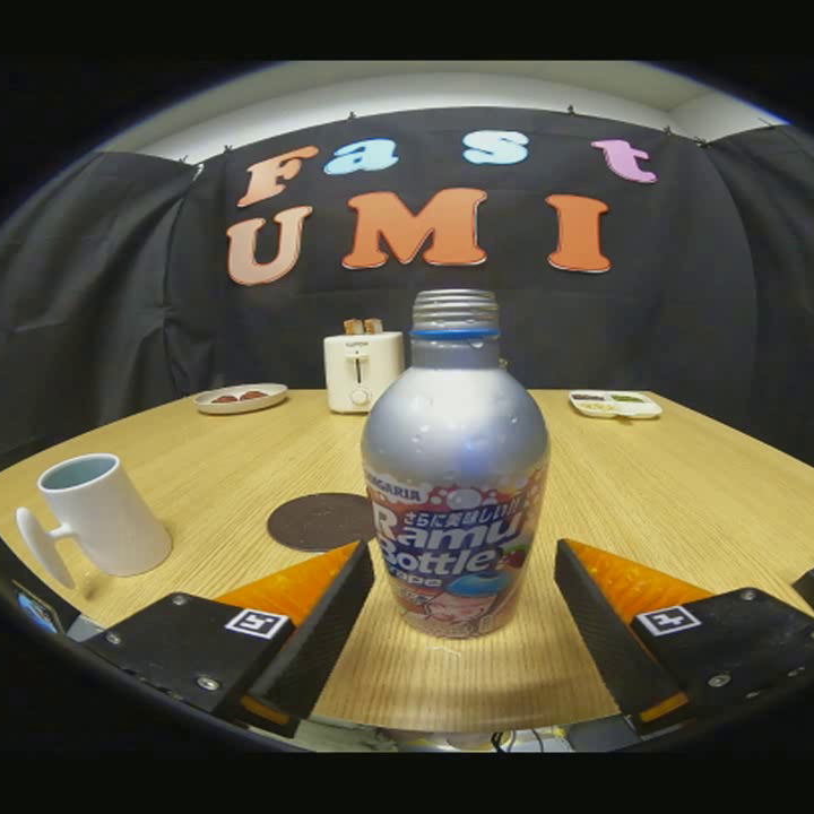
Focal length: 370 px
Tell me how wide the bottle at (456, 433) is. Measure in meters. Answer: It measures about 0.061 meters.
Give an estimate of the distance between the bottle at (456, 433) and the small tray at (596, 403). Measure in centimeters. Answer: 50.4 centimeters
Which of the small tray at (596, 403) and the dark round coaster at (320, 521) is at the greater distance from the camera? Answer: The small tray, I'd say.
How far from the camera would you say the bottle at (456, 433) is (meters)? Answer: It's about 0.107 meters away.
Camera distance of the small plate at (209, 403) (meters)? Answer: Its depth is about 0.593 meters.
